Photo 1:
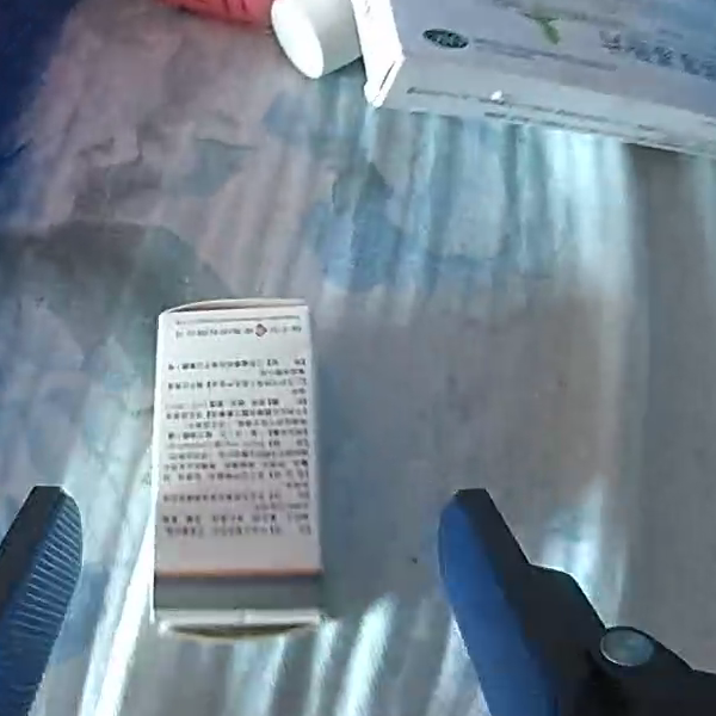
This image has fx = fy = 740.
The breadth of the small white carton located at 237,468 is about 0.029 meters.
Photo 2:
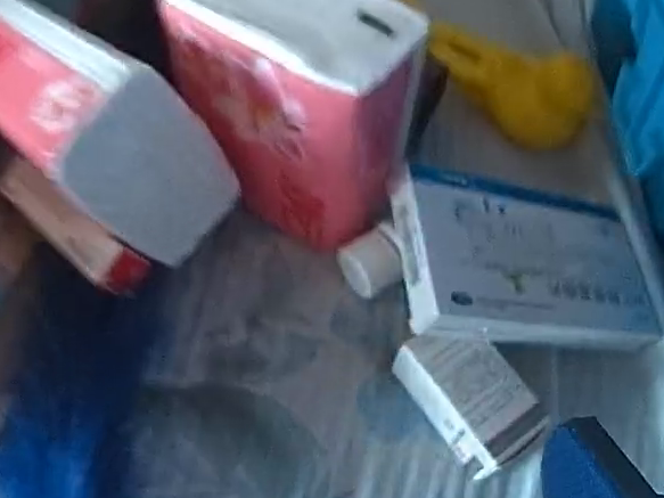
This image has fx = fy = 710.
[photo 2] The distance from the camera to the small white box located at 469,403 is 0.238 meters.
